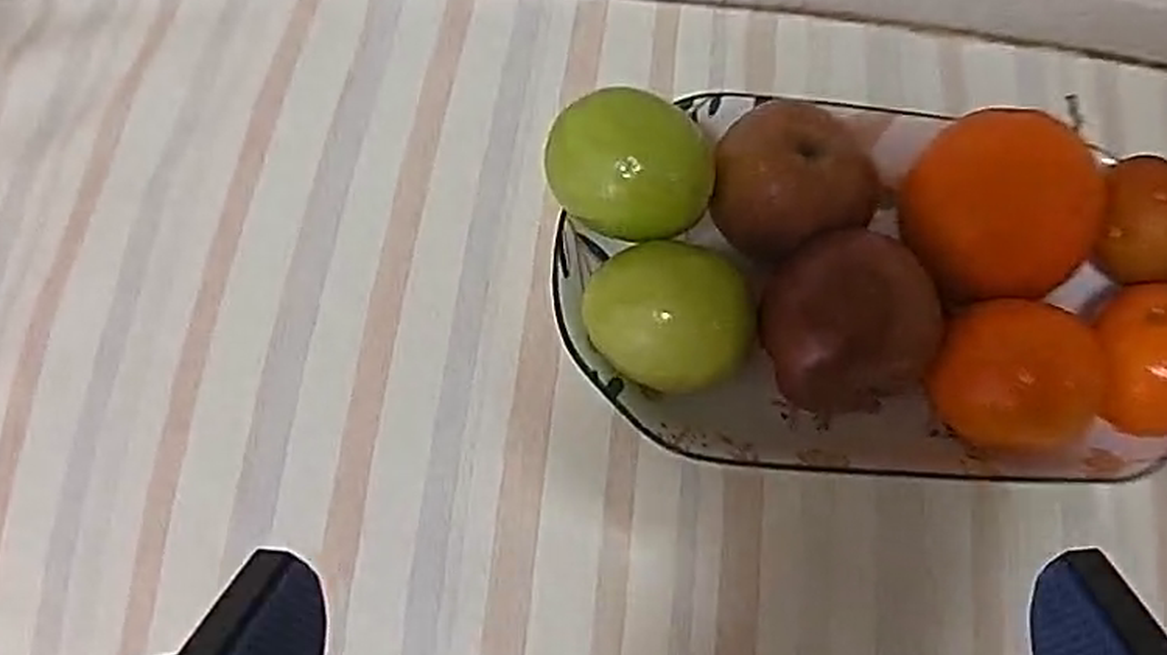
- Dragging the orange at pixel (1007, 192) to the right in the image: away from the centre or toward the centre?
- away from the centre
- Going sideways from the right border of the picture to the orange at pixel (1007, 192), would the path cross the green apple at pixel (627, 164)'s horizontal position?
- no
